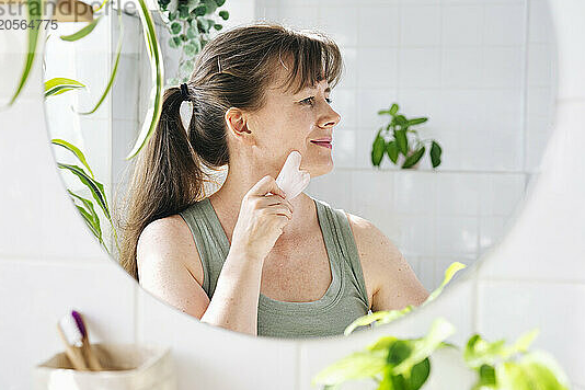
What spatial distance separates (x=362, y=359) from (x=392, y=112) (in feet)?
1.01

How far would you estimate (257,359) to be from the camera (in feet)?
2.98

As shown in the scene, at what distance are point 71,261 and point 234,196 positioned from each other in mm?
276

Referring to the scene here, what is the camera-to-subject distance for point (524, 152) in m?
0.82

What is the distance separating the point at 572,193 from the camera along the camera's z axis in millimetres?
835

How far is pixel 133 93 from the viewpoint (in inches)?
35.2

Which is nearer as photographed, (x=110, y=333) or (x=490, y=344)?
(x=490, y=344)

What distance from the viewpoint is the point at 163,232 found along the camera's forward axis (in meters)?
0.89

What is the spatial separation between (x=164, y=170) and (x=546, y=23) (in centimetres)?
53

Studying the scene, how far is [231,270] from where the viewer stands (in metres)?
0.87

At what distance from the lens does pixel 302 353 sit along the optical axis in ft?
2.95

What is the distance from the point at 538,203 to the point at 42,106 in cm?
70

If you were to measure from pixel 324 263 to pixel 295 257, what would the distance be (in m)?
0.04

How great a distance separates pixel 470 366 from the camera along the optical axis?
75 cm

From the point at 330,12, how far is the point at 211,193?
0.92 ft

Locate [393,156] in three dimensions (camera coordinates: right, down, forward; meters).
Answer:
(0.13, -0.05, 0.83)

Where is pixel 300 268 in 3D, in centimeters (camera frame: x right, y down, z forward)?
(1, 10, 86)

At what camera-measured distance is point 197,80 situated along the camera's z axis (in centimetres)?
86

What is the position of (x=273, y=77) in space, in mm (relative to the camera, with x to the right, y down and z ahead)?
(-24, -150, 839)
